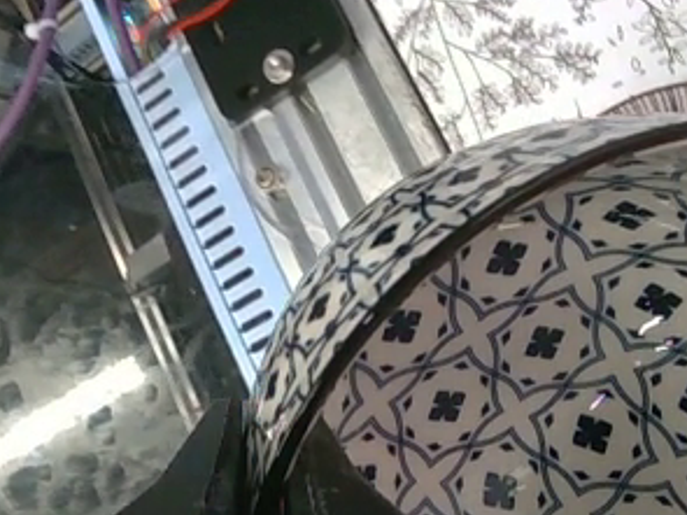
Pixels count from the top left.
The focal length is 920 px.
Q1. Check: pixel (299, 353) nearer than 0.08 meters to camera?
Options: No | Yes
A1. No

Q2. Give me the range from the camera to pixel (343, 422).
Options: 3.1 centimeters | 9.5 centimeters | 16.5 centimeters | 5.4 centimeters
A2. 16.5 centimeters

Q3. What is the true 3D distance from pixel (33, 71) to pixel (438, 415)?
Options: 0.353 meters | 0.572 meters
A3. 0.353 meters

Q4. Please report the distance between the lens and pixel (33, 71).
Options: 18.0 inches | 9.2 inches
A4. 18.0 inches

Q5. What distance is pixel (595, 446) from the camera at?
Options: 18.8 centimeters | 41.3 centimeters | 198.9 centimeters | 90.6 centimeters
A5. 18.8 centimeters

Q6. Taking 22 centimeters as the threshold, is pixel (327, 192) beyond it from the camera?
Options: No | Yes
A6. Yes

